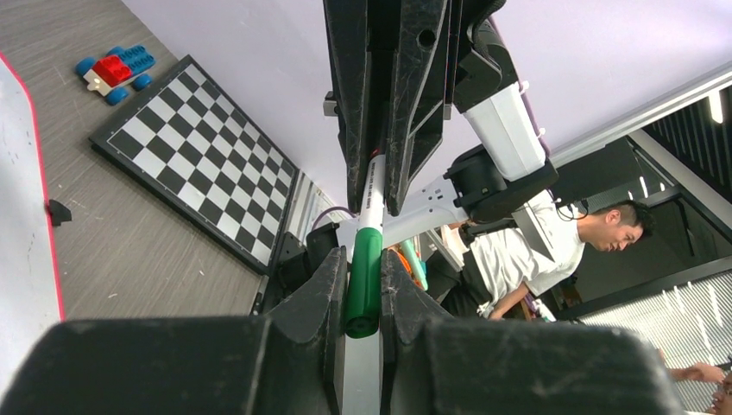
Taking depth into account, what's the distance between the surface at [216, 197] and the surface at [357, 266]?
51.8 centimetres.

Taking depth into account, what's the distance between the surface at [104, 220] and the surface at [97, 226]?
1.1 centimetres.

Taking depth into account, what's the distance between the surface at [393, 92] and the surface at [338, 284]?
10.2 centimetres.

